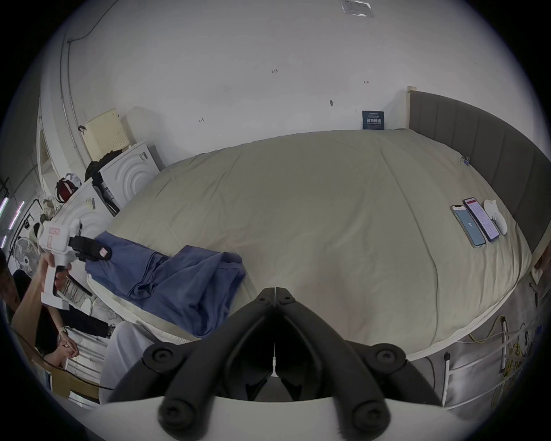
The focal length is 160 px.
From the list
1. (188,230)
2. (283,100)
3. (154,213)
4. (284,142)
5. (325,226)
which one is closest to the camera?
(325,226)

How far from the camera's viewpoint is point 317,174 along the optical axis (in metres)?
0.506

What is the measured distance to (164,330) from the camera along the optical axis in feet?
0.792

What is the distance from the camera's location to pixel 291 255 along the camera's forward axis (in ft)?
1.016

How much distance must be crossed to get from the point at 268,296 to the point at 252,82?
1.251m

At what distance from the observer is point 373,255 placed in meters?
0.266

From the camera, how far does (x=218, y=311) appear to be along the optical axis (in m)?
0.227

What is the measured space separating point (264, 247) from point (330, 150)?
1.770 ft

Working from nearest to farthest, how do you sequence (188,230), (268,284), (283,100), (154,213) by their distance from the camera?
(268,284), (188,230), (154,213), (283,100)

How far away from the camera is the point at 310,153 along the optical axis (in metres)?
0.650

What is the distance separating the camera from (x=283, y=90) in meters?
0.867

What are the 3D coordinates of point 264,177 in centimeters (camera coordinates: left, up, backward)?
(3.9, 15.3, -56.2)

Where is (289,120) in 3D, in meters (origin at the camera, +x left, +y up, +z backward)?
(-0.099, 0.710, -1.009)

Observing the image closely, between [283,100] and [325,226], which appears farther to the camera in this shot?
[283,100]

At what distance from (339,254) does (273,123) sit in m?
1.079

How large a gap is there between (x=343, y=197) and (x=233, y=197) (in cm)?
32.8

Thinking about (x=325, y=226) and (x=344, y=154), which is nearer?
(x=325, y=226)

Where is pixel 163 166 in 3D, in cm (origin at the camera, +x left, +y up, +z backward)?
(116.1, 56.3, -137.1)

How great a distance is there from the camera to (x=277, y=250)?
0.326 meters

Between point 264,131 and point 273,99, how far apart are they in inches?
9.97

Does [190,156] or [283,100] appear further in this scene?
[190,156]

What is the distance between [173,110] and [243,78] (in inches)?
25.92

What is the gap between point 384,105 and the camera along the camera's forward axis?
79.6cm
